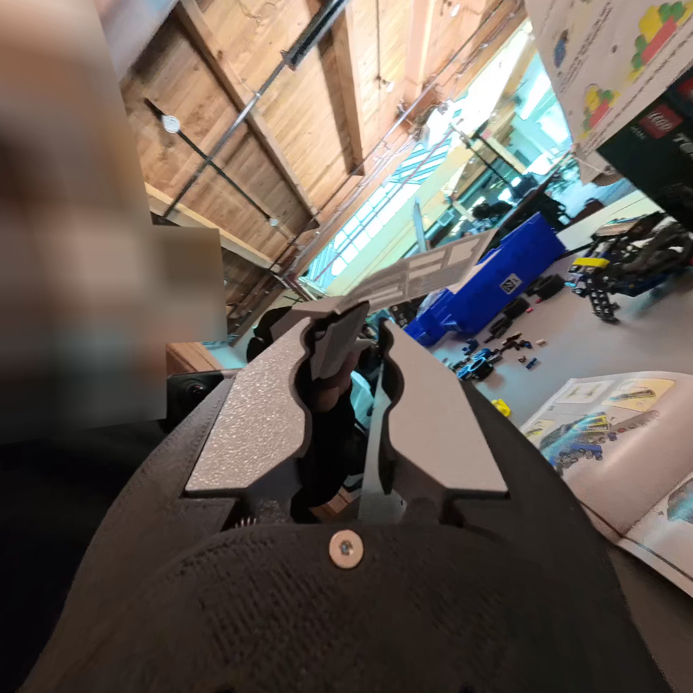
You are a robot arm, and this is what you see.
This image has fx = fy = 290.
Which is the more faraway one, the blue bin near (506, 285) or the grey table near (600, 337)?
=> The blue bin.
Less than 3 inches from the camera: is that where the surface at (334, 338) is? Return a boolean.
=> False
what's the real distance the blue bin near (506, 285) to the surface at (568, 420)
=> 20.1 inches.
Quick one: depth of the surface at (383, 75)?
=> 162.6 inches.
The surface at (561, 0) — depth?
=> 14.4 inches.
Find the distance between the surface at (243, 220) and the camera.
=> 167.3 inches.
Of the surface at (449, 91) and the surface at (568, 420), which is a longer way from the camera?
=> The surface at (449, 91).
